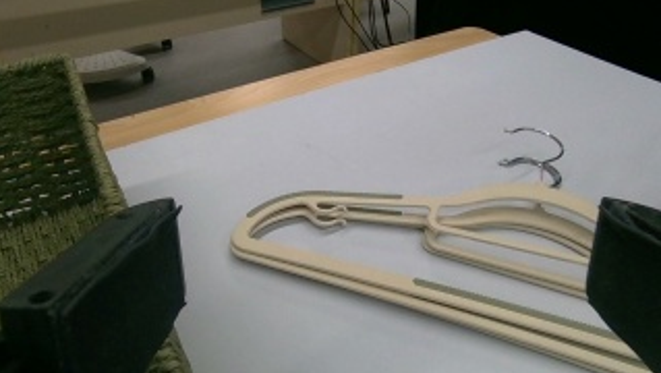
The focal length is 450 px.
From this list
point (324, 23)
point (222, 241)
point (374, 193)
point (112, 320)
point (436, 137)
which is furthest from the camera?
point (324, 23)

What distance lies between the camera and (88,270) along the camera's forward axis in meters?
0.07

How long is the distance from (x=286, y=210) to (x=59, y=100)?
18.3 centimetres

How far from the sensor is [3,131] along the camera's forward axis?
0.32 metres

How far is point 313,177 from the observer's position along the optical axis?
402 mm

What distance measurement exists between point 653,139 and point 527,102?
0.13m

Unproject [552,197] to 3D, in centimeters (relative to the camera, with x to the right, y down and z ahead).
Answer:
(18.2, 0.9, 36.5)

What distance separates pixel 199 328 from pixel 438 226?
185 mm

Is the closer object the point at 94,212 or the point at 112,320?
the point at 112,320

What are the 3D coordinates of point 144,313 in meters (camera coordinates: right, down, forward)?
(-0.032, 0.022, 0.077)

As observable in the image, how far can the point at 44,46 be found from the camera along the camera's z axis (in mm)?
1275

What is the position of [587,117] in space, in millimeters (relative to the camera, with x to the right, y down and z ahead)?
(281, -76, 486)

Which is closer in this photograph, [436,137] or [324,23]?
[436,137]

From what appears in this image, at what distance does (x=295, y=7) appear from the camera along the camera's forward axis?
5.342 feet

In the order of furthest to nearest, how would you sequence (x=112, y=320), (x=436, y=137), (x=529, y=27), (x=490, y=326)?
(x=529, y=27)
(x=436, y=137)
(x=490, y=326)
(x=112, y=320)

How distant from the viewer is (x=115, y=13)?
1.33m

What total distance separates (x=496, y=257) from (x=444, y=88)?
275mm

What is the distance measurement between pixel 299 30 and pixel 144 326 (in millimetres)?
2169

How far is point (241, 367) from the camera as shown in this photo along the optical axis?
0.26 meters

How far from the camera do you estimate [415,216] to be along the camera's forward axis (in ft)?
1.17

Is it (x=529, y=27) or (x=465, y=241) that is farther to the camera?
(x=529, y=27)

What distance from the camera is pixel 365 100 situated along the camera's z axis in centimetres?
51.4

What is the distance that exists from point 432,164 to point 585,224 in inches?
5.35
